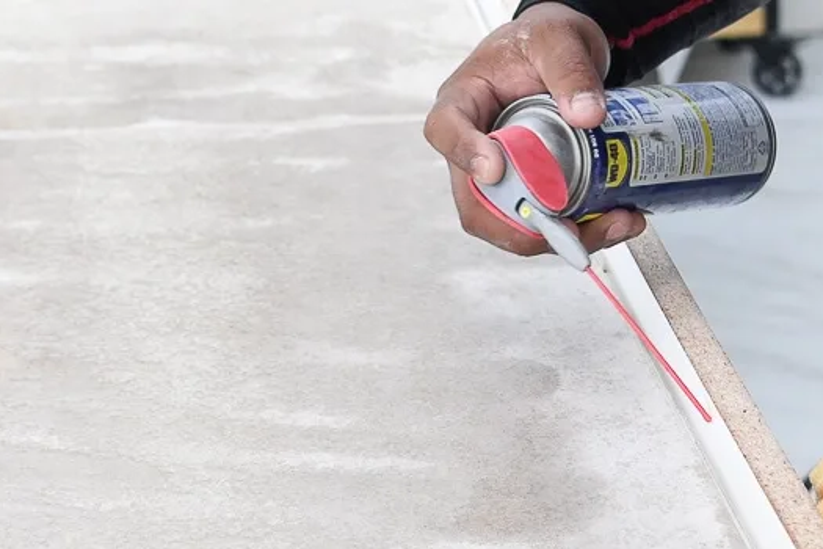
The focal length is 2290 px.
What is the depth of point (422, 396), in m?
1.095
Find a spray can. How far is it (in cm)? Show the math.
Position in the image: (630, 157)
Endpoints: (477, 189), (772, 132)
Size in the image = sqrt((772 - 477)**2 + (189 - 132)**2) = 300 px
Actual size ~ 14.5 cm
Depth = focal length * actual size / size in the image = 2290 * 14.5 / 300 = 110.7 cm
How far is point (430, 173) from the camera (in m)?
1.335
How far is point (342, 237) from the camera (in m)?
1.247
